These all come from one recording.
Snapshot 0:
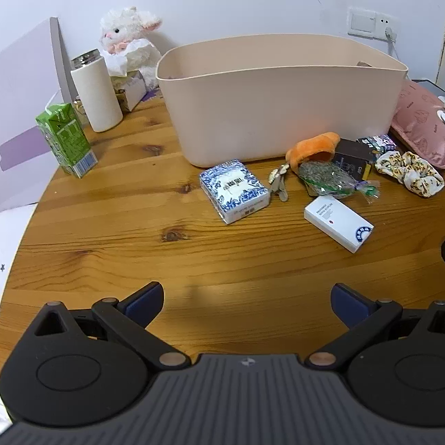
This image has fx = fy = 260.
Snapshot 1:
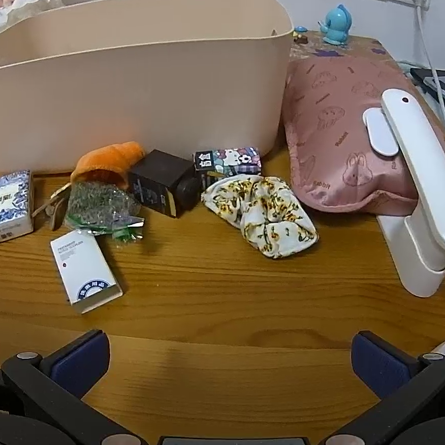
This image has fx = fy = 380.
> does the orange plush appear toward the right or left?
Left
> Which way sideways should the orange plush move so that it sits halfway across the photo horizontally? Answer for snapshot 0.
Left
